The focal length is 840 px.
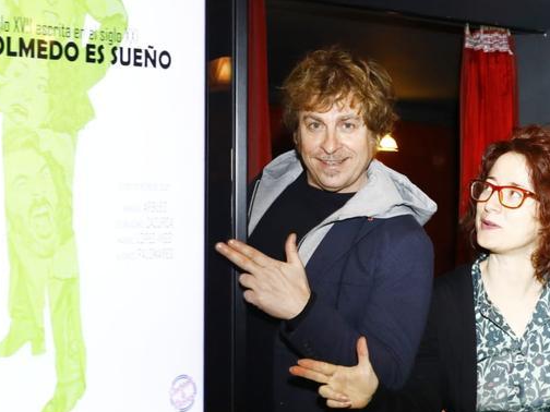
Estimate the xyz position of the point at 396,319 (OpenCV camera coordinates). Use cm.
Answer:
(25, 24, 175)

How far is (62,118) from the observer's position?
1.31m

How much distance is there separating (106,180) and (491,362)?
3.26 feet

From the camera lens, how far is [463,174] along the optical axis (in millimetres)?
5554

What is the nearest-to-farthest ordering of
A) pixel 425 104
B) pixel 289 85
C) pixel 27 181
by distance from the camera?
pixel 27 181 → pixel 289 85 → pixel 425 104

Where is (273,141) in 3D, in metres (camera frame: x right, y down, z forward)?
(-0.01, -0.51, 6.67)

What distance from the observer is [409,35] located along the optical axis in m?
6.17

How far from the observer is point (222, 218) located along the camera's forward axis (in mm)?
1412

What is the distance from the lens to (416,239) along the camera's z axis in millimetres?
1804

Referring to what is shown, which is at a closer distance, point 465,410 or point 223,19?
point 223,19

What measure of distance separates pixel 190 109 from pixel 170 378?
1.45 ft

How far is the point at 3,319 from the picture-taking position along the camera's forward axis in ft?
4.19

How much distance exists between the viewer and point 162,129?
4.49 ft

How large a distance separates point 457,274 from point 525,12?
3.91 m

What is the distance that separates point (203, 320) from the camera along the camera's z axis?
4.64 ft

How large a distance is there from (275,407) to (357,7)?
156 inches

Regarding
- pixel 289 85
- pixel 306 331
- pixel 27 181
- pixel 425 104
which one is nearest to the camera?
pixel 27 181

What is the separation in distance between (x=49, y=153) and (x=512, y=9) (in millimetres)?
4590

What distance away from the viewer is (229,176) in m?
1.41

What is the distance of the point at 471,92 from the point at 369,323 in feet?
14.1

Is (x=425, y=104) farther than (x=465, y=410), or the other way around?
(x=425, y=104)

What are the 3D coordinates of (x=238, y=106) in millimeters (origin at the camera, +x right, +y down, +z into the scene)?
(-59, -164, 1396)

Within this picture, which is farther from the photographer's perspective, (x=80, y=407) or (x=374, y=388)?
(x=374, y=388)
